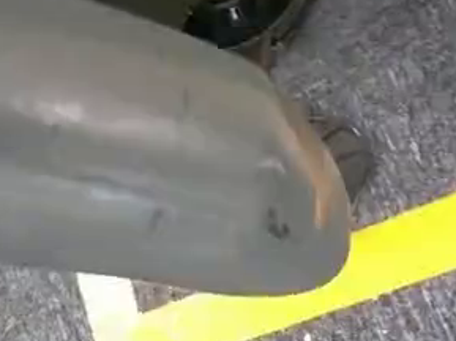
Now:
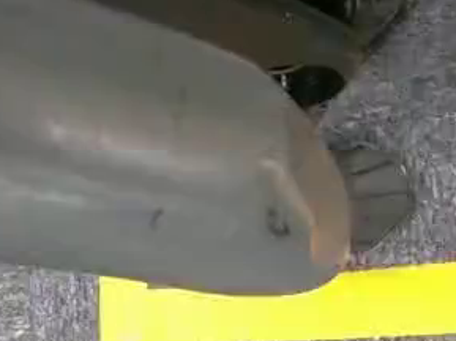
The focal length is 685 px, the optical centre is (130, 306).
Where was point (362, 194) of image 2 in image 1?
hidden
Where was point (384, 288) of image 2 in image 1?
[368, 247]
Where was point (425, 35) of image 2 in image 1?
[339, 8]
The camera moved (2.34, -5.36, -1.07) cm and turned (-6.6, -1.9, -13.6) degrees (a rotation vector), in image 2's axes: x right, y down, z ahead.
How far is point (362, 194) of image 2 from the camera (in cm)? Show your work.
In image 1: hidden, so can't triangulate
Estimated depth ≈ 63.1 cm
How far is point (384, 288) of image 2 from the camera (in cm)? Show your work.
In image 1: (368, 247)
Lens distortion: small
Without the rotation = (368, 247) rotated by (6.6, 1.9, 13.6) degrees = (413, 228)
Parallax in y = 228 − 288 = -60 px
Pixels from centre = 228 − 306 = -78 px
Depth = (focal length × move down − pixels from centre × move ahead) / parallax = (685 × (-5.36) − (-78) × (-1.07)) / (-60) = (-3671.6 − 83.46) / (-60) = -3755.06 / (-60) = 62.6 cm
